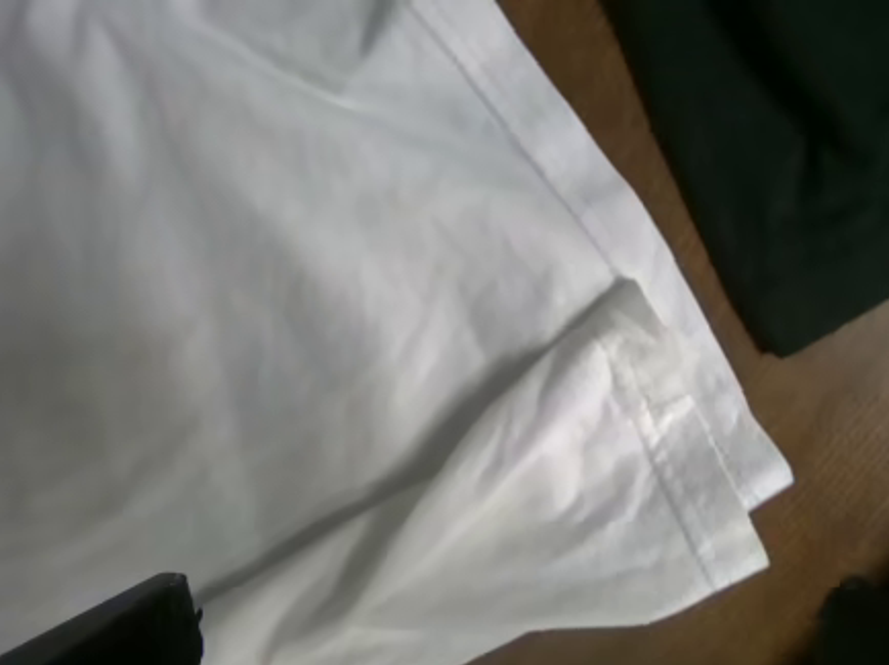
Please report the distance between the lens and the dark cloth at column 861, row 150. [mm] 194mm.
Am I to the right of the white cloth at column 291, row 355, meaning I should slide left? Yes.
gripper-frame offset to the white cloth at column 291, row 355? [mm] Left by 75mm, then down by 22mm, then forward by 139mm.
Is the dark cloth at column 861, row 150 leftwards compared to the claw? No.
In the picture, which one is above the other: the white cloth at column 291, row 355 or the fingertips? The white cloth at column 291, row 355.
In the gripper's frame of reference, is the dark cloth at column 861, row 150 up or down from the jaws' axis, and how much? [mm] Up by 48mm.
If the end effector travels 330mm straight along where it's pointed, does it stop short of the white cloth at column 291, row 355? No.
